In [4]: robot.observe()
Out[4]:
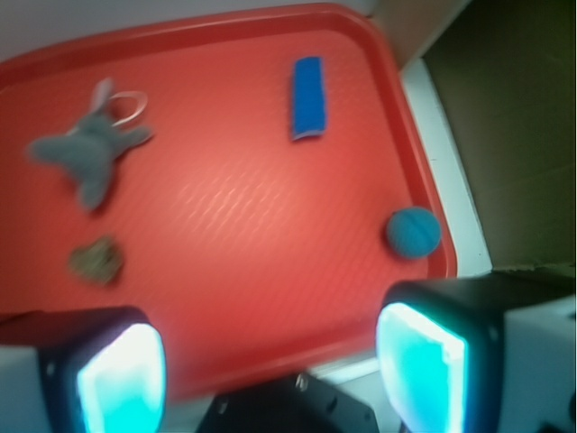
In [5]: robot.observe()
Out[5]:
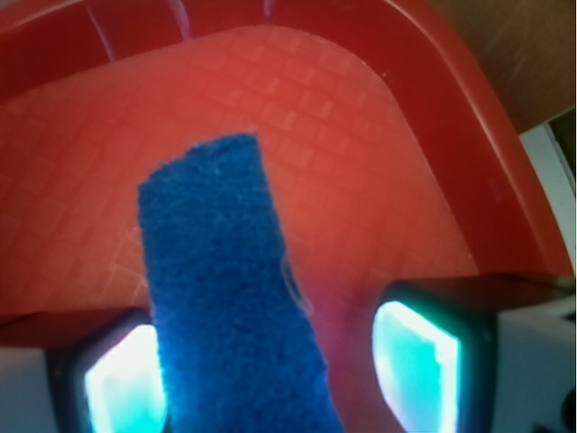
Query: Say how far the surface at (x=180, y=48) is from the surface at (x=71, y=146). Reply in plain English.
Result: About 4.0 cm apart.
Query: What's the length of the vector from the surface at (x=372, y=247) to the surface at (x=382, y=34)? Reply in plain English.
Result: Roughly 6.0 cm in a straight line.
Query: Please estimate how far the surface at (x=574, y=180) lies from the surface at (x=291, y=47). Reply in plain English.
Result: I'd say 11.7 cm.
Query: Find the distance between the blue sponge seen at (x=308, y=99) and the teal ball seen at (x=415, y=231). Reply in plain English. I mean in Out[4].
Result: Estimated: 13.7 cm.
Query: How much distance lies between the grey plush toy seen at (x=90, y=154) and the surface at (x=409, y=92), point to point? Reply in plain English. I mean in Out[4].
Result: I'd say 28.8 cm.
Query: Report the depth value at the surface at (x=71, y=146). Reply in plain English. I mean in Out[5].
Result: 7.1 cm from the camera.
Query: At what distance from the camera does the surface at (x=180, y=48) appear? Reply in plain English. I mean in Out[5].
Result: Its depth is about 8.1 cm.
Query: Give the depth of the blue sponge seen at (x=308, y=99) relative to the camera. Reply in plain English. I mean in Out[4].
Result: Its depth is about 24.5 cm.
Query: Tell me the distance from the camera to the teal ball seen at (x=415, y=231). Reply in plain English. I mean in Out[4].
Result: The teal ball seen at (x=415, y=231) sits about 22.5 cm away.
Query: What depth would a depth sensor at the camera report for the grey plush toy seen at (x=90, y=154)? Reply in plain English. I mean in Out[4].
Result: It's 20.2 cm away.
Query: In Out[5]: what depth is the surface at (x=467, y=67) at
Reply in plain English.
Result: Somewhere near 7.3 cm.
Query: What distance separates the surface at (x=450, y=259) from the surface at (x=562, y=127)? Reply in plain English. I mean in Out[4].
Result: Approximately 12.6 cm.
